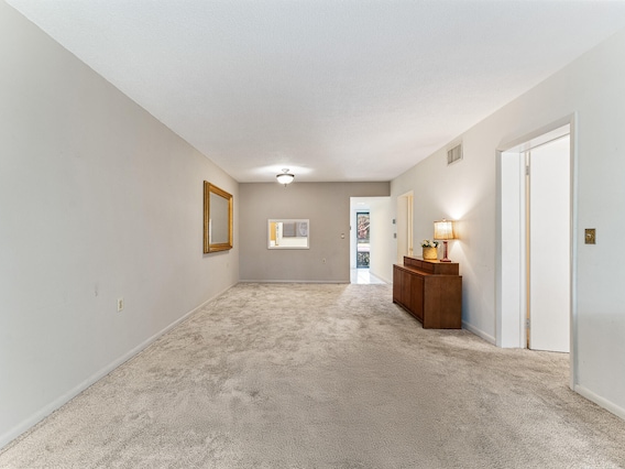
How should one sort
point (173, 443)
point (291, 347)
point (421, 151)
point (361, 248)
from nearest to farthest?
point (173, 443)
point (291, 347)
point (421, 151)
point (361, 248)

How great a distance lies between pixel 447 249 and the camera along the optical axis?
440cm

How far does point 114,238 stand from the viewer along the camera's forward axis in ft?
8.57

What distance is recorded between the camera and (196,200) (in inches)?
181

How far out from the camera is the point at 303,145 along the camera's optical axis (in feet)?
14.5

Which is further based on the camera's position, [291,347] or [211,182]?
[211,182]

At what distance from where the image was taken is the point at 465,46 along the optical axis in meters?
2.14

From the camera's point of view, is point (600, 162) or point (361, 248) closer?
point (600, 162)

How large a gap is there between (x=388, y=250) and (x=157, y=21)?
276 inches

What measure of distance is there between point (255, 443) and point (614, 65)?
337 centimetres

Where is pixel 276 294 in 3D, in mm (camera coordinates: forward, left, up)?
(6017, 744, -1227)

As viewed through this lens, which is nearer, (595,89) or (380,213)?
(595,89)

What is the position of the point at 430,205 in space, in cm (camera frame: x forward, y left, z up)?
(503, -197, 49)

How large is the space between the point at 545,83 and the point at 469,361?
2.60m

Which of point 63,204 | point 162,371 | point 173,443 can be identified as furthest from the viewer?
point 162,371

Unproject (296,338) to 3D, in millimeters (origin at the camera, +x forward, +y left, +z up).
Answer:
(3458, 194, -1220)

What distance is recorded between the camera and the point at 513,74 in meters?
2.55

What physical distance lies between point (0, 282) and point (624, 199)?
3.88 metres

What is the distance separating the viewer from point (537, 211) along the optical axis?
3210 mm

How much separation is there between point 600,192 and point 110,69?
12.6 feet

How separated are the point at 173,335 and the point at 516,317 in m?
3.88

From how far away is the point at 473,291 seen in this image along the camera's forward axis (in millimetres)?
3799

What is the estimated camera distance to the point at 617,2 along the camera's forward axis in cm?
180
